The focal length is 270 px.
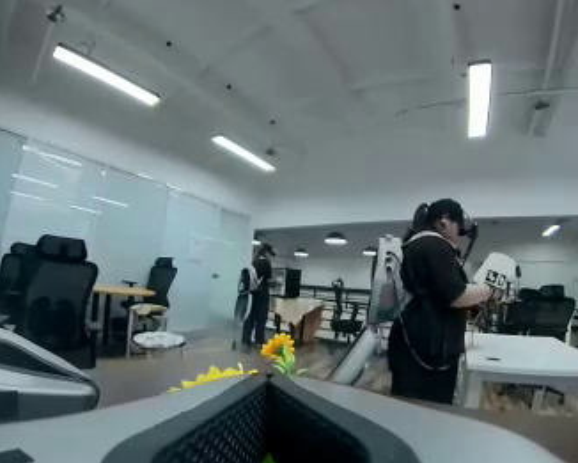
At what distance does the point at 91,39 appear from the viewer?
2.428 m

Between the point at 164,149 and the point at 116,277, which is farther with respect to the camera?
the point at 164,149

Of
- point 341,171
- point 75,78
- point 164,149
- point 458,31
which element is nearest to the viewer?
point 458,31

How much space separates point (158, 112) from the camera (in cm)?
408.7

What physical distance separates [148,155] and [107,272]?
196.2 centimetres

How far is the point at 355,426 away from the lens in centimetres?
6.8

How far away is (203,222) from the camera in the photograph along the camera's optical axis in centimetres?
486.5

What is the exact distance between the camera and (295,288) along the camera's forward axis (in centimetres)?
452.4

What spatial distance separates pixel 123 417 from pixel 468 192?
16.753 feet

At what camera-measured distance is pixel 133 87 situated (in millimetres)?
2511

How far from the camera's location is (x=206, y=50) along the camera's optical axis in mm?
3077

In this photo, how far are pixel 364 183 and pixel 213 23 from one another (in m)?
3.653

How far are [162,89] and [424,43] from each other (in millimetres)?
3678

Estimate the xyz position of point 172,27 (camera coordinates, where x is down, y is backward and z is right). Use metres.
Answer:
(-2.530, -2.674, -1.400)

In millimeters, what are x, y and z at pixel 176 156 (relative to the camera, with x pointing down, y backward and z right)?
(-1335, -4425, -1986)

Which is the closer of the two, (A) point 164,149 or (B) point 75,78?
(B) point 75,78

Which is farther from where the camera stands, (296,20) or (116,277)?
(116,277)

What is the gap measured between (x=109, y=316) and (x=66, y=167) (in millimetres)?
2038

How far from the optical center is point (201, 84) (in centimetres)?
358.1

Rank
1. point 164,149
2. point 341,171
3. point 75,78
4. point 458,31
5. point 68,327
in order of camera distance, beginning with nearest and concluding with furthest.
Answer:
point 68,327 → point 458,31 → point 75,78 → point 164,149 → point 341,171

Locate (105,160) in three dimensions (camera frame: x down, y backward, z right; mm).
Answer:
(-1049, -3324, -2635)

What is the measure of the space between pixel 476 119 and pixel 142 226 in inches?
184.80

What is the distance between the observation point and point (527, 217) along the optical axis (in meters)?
3.533
